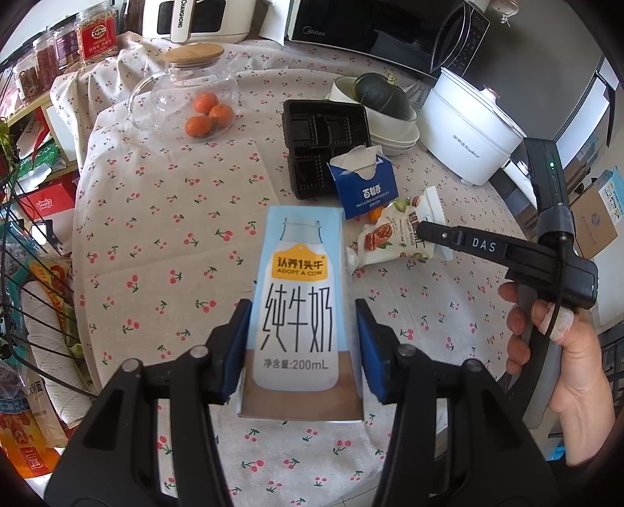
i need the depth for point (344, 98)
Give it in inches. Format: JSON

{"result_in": 11.7}

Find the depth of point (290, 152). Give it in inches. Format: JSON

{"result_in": 9.5}

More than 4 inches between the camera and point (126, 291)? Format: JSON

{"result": true}

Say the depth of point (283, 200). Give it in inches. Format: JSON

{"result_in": 10.6}

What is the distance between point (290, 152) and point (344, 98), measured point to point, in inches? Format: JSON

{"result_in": 5.8}

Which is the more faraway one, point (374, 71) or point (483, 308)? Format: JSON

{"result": "point (374, 71)"}

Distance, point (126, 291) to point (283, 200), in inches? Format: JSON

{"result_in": 7.7}

